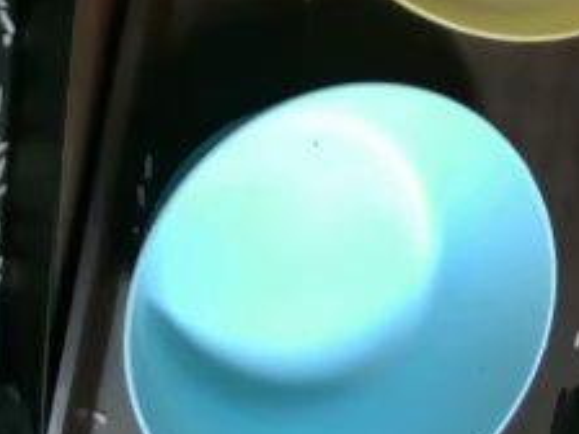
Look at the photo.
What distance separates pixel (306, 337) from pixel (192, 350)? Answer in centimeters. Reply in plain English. Best guess: 3.6 centimeters.
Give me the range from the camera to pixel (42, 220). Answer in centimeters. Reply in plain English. I'd say 22.4 centimeters.
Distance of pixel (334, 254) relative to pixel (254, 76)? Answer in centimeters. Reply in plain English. Close to 6.1 centimeters.
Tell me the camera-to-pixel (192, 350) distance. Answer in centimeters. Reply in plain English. 25.1 centimeters from the camera.
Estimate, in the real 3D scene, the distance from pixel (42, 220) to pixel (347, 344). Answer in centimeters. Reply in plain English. Roughly 10.3 centimeters in a straight line.
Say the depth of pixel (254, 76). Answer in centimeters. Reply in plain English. I'd say 23.7 centimeters.
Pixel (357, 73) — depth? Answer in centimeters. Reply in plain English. 24.9 centimeters.
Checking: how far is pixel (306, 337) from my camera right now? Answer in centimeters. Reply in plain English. That's 26.4 centimeters.
